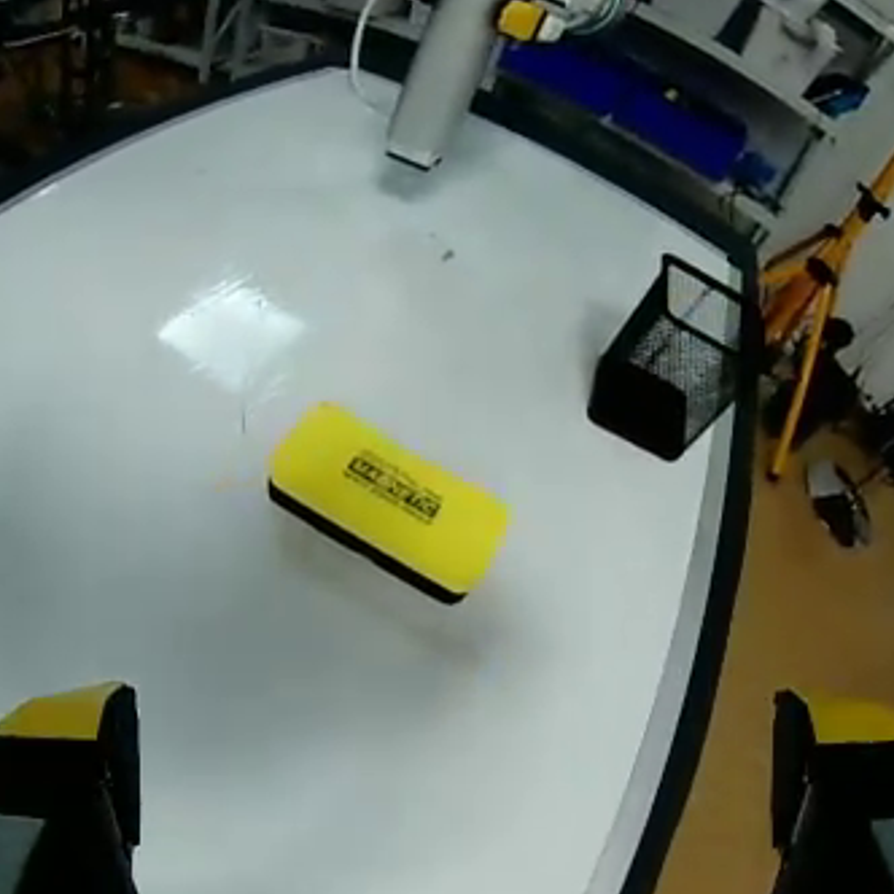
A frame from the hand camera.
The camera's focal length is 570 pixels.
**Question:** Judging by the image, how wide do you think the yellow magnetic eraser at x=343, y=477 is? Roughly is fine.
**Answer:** 54 millimeters

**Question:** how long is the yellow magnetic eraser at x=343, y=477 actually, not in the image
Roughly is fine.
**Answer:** 108 millimeters

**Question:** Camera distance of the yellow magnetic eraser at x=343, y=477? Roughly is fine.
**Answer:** 253 millimeters

